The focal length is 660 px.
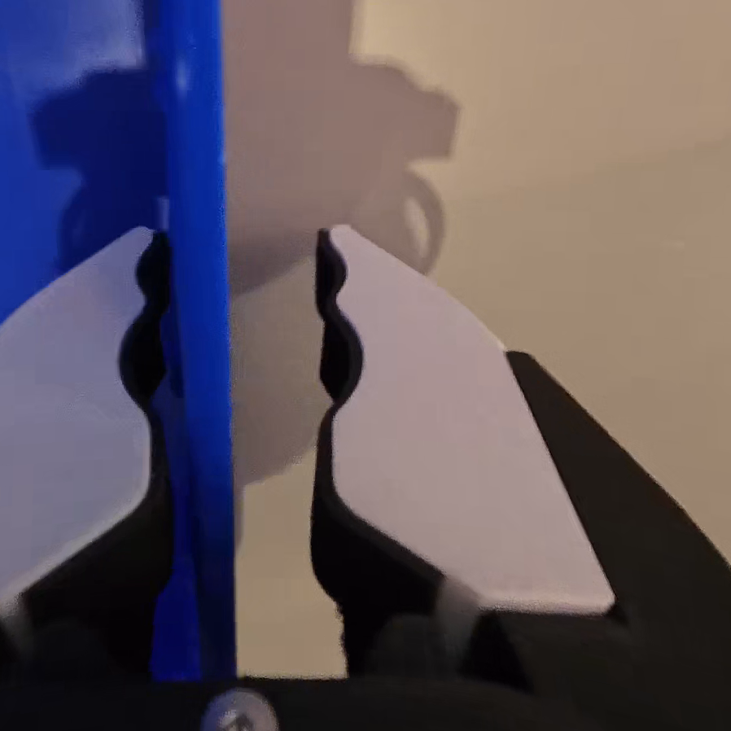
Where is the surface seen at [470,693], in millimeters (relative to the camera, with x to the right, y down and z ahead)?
(7, 25, 59)

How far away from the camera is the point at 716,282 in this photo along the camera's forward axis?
7.89 inches

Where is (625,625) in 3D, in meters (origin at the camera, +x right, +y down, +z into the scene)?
(0.023, 0.023, 0.071)

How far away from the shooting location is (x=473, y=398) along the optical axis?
0.306 feet

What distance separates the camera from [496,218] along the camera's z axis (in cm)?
17.9

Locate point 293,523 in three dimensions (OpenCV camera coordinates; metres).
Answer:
(-0.028, 0.053, 0.237)

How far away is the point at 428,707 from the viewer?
0.190 feet

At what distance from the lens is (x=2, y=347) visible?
3.50 inches

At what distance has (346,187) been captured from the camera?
0.168 metres

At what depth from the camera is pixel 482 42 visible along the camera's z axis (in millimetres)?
151

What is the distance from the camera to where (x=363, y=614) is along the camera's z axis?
0.082m

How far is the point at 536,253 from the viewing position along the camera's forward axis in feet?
0.614
